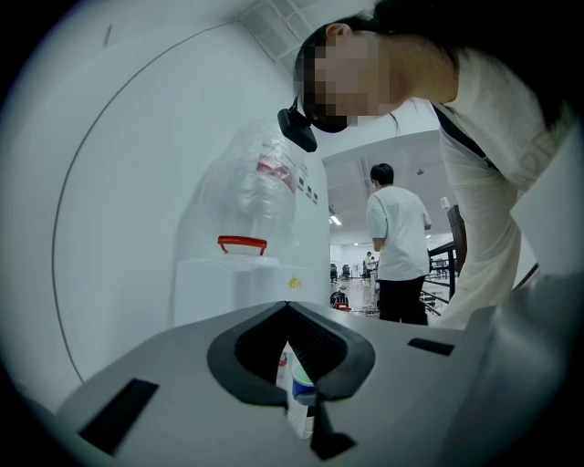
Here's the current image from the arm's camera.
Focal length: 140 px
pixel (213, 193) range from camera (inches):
13
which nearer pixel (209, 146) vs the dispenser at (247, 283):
dispenser at (247, 283)
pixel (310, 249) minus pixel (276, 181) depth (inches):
27
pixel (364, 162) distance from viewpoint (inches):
109
